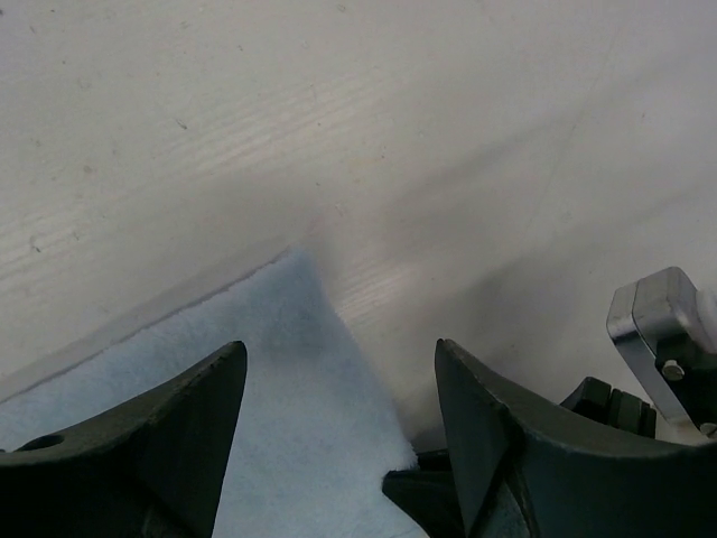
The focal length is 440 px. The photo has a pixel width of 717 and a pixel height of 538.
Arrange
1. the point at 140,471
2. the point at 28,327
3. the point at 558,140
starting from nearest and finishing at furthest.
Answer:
the point at 140,471, the point at 28,327, the point at 558,140

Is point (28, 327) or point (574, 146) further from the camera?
point (574, 146)

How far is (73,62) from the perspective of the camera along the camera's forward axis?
0.175 meters

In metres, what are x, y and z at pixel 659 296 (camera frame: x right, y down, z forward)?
(0.096, 0.008, 0.142)

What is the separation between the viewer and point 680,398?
0.430 ft

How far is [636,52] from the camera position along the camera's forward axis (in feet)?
0.799

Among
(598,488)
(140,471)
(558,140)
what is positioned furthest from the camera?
(558,140)

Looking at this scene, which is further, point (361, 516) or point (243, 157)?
point (361, 516)

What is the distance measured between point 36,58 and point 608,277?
0.309 m

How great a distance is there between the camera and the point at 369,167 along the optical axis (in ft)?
0.707

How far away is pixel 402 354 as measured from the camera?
239 mm

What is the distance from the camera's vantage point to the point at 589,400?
180 millimetres

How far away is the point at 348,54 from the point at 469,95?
6.5 cm

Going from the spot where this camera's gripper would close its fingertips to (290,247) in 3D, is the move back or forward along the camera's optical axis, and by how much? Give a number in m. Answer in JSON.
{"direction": "forward", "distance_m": 0.064}

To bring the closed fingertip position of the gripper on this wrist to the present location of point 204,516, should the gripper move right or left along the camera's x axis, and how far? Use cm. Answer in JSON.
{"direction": "left", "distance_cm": 3.1}

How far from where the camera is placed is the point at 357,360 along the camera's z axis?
0.233 metres

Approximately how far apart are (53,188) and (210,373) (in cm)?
13.1

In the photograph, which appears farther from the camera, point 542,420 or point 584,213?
point 584,213

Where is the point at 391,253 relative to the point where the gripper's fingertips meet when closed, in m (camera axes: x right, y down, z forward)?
(0.022, -0.034, 0.078)

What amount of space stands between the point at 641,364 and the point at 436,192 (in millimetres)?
126

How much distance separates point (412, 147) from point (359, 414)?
144mm

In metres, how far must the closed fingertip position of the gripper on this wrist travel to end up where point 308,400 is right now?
0.094

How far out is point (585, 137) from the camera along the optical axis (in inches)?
9.64

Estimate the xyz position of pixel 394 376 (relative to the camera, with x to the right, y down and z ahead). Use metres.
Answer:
(0.016, 0.057, 0.240)

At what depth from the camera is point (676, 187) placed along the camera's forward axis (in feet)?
0.880

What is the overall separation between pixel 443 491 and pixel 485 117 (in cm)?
18.9

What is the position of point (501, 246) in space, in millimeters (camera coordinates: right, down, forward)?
(75, -15, 243)
